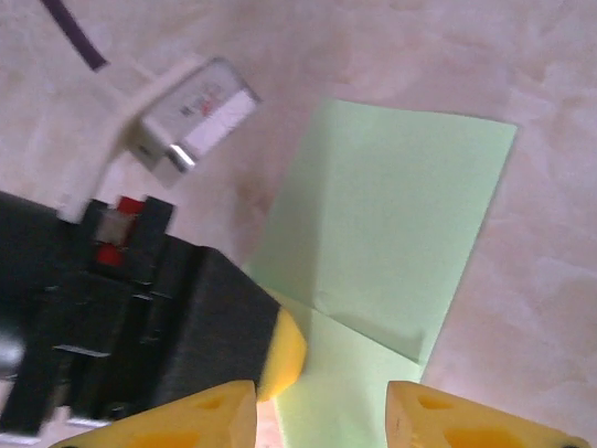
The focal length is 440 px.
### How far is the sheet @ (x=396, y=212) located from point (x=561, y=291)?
69 millimetres

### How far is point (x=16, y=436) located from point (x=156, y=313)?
49 millimetres

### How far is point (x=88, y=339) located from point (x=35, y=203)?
51 millimetres

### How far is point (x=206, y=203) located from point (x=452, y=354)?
149 millimetres

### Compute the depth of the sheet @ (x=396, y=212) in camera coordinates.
185 millimetres

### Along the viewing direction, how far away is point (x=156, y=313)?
140 millimetres

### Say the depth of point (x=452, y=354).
158 millimetres

